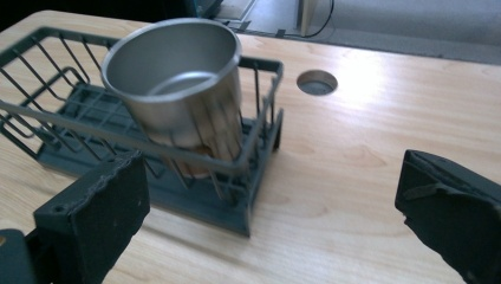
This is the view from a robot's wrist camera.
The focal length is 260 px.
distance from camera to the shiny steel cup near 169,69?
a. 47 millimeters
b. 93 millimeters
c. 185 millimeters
c. 185 millimeters
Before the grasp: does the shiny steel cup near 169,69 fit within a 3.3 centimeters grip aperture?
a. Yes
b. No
b. No
